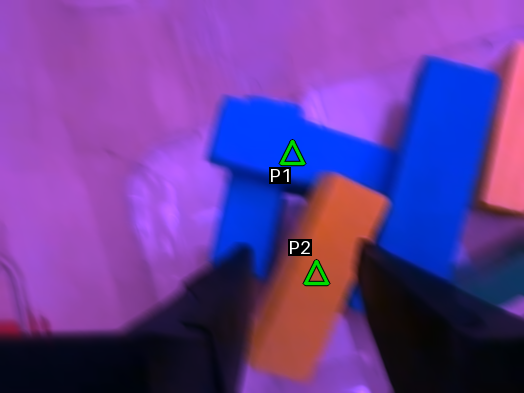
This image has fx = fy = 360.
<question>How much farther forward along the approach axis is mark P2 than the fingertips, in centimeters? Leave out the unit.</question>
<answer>1.8</answer>
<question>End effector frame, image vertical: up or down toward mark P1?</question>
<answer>up</answer>
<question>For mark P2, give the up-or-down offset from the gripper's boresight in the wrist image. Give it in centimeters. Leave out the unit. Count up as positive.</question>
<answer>-1.6</answer>
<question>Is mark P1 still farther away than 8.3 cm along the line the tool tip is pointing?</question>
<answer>No.</answer>
